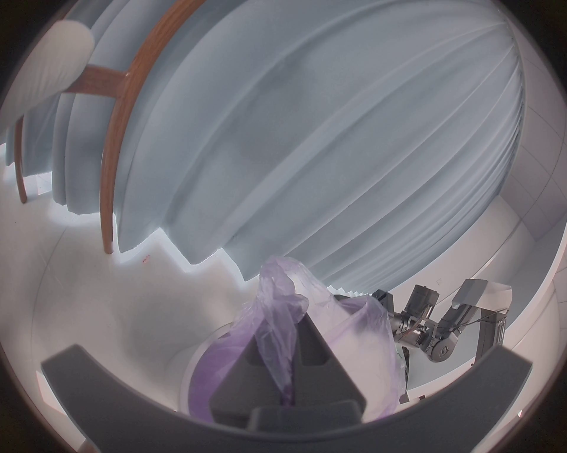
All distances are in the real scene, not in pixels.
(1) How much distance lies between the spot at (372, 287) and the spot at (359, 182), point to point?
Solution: 1386 millimeters
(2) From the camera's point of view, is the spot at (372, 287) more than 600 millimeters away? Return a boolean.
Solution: true
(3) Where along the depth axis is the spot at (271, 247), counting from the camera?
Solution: 434 millimeters
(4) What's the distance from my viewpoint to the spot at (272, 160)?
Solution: 240 millimeters
